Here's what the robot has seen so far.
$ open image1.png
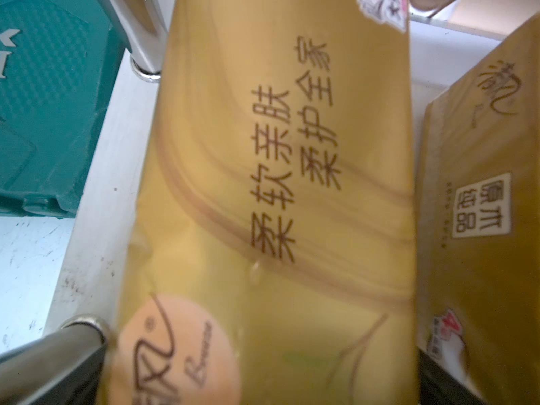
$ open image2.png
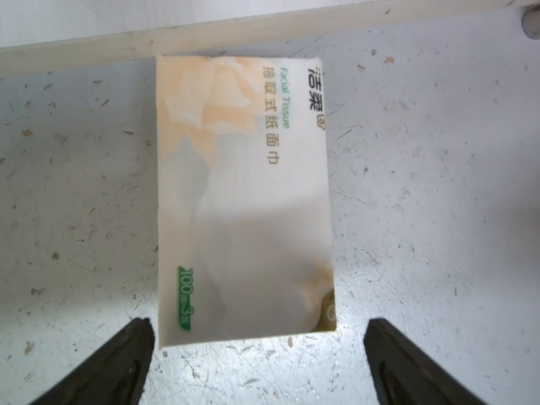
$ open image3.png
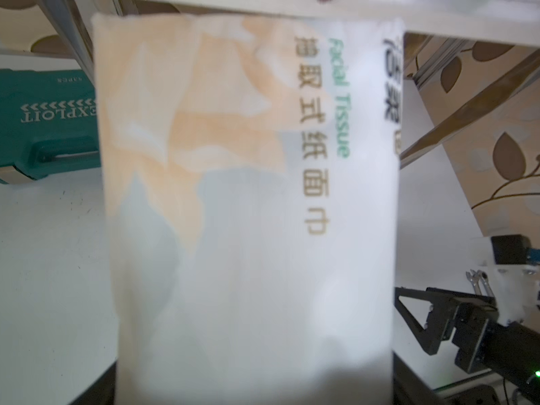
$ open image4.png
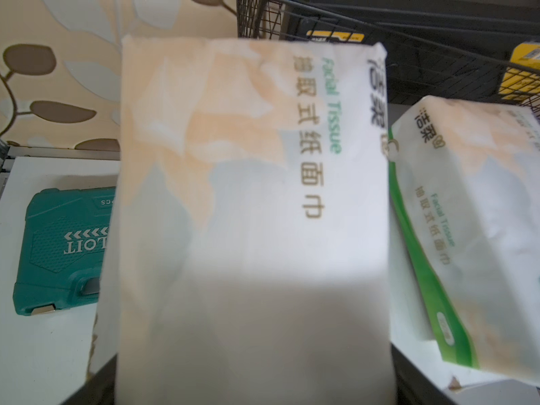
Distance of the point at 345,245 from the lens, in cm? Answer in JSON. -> {"value_cm": 6.2}
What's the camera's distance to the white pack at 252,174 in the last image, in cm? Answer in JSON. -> {"value_cm": 6.0}
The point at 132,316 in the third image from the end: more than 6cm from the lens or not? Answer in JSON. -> {"value": true}
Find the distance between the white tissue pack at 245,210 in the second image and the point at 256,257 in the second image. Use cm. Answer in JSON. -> {"value_cm": 2.1}
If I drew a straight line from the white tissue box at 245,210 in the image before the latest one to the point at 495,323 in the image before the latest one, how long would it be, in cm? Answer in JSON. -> {"value_cm": 32.9}
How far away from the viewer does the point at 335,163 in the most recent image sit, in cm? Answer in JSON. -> {"value_cm": 6.3}
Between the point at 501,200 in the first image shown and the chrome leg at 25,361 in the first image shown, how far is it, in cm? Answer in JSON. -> {"value_cm": 18.3}
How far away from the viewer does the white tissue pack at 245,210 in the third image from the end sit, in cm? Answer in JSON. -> {"value_cm": 10.6}
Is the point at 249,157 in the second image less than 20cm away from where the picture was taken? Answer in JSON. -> {"value": true}
